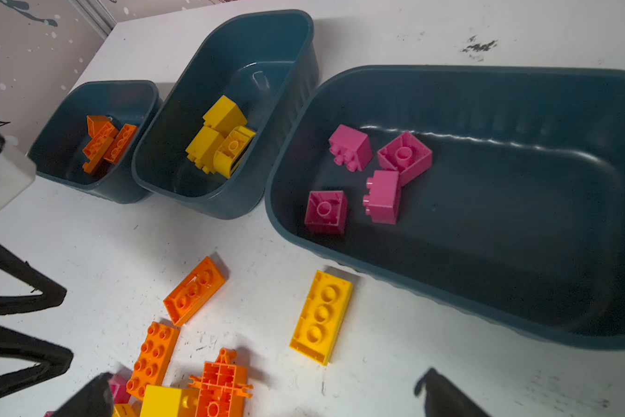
Prompt: Estimate the vertical offset, in the gripper's frame, from the end-effector axis to the pink brick at 349,142. In cm, please. Roughly is fine.
Response: According to the wrist camera, the pink brick at 349,142 sits relative to the claw's center line at 1 cm up.

Prompt: Identify whether the pink brick at 349,142 is left or right of the gripper in the image.
Response: To grasp the pink brick at 349,142, the jaws have to slide right.

Prompt: Give the horizontal offset in the image from the fingertips to the orange brick at 151,368. In cm, please. Roughly is fine.
Response: I need to move sideways to line up with the orange brick at 151,368, and the move is 11 cm to the left.

